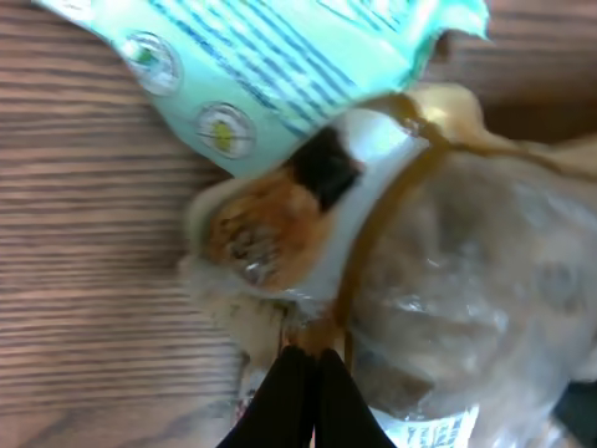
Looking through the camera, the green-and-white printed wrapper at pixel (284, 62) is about 0.082 m away.
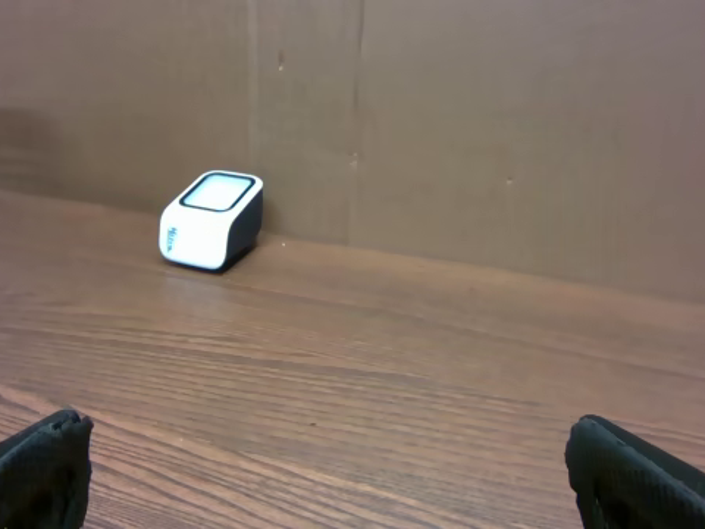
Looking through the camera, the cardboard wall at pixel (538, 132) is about 0.547 m away.
